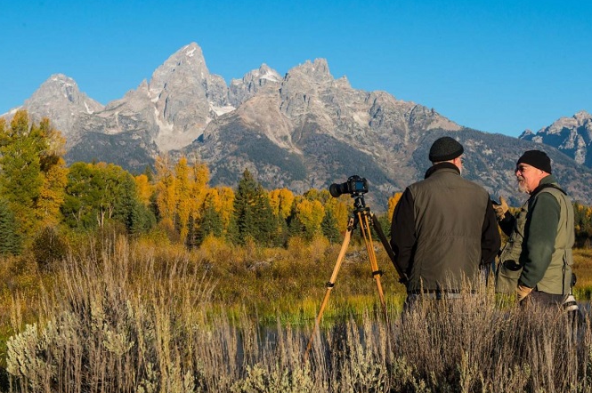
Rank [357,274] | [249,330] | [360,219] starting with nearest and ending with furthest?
[249,330]
[360,219]
[357,274]

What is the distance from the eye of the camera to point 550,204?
13.1 feet

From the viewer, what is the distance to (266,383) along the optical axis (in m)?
3.18

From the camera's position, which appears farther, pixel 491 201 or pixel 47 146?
pixel 47 146

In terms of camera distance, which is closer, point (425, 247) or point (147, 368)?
point (147, 368)

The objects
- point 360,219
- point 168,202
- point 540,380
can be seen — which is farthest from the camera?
point 168,202

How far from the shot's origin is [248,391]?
2.96 metres

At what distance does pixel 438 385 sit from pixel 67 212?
5535cm

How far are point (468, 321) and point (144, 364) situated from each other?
2.17 m

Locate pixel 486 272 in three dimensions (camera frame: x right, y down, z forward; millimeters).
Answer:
(1736, 694, 4973)

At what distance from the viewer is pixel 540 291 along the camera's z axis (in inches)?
164

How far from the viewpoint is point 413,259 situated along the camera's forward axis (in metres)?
4.14

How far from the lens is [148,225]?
5780cm

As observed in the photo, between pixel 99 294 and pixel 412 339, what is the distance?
7.44ft

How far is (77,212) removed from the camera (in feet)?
180

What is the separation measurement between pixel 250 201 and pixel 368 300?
4814cm

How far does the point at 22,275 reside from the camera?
1389cm

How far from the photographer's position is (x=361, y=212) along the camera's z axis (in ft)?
15.8

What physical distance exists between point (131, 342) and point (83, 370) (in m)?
0.53

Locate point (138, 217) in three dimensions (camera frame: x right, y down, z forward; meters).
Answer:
(-15.22, 2.03, 53.12)

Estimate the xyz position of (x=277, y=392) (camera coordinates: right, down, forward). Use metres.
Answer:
(-0.10, 1.06, 2.94)

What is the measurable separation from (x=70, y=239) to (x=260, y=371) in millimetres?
15602

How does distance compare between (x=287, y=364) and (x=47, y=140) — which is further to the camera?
(x=47, y=140)
